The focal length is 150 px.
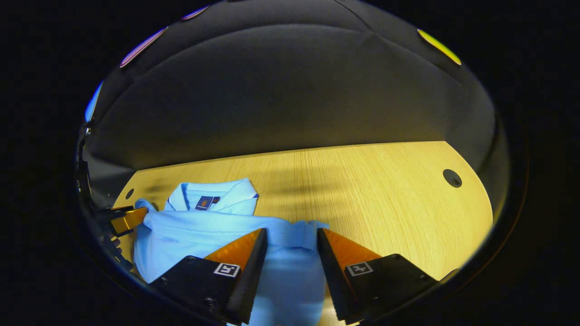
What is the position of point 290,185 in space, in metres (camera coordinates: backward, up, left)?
(-0.219, -0.033, 0.000)

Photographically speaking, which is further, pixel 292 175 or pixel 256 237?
pixel 292 175

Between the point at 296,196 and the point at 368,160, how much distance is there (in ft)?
0.48

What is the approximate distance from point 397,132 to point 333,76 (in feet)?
0.63

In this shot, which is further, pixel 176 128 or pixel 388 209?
pixel 176 128

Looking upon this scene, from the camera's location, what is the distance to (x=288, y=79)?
15.8 cm

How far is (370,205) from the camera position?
0.17 meters

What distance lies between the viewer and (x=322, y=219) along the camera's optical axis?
0.559 ft

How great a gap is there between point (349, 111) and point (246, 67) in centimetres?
16.9

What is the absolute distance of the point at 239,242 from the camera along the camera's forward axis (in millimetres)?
107

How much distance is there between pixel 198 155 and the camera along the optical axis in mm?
285

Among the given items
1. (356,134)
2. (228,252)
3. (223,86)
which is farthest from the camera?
(356,134)

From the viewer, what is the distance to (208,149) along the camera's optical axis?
0.887 ft

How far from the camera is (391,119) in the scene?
8.09 inches

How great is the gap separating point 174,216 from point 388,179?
1.138 feet

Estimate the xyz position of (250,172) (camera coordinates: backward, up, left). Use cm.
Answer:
(-25.6, -1.2, 7.2)

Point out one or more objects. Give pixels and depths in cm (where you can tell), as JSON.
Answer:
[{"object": "shirt", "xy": [199, 231]}, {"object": "table", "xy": [371, 190], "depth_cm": 18.6}]

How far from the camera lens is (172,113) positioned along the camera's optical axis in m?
0.18
